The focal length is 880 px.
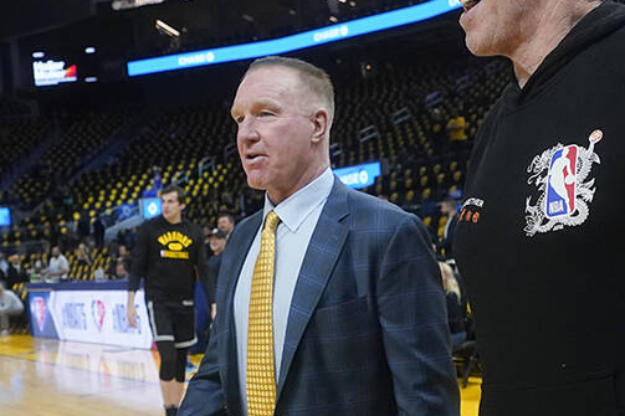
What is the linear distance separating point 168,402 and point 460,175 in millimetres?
11321

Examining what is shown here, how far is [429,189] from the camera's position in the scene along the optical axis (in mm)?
17157

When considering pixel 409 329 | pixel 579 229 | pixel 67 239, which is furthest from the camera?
pixel 67 239

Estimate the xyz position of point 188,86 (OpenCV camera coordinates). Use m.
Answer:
(-4.40, -4.36, 34.02)

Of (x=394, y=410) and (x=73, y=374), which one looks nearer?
(x=394, y=410)

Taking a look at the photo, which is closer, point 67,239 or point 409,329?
point 409,329

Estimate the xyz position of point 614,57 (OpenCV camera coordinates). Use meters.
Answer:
(0.36, -0.18, 1.03)

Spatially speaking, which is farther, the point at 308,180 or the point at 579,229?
the point at 308,180

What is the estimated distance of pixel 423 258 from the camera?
1722mm

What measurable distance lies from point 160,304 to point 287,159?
5.31 m

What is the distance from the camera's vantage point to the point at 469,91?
79.2 feet

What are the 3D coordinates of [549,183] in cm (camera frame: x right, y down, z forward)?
(29, -3, 104)

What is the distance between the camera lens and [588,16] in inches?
43.5

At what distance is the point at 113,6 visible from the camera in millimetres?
32575

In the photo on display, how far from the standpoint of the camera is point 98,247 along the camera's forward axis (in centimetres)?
2208

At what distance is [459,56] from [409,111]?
432 cm

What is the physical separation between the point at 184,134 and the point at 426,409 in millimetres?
30161

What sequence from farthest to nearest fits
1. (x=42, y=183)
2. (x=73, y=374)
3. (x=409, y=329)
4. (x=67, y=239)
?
1. (x=42, y=183)
2. (x=67, y=239)
3. (x=73, y=374)
4. (x=409, y=329)

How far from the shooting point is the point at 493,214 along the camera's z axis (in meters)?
1.13

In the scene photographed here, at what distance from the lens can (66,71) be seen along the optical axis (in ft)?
112

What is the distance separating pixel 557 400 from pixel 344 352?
0.69m

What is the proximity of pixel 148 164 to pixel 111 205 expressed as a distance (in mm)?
3140

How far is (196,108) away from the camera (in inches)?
1302
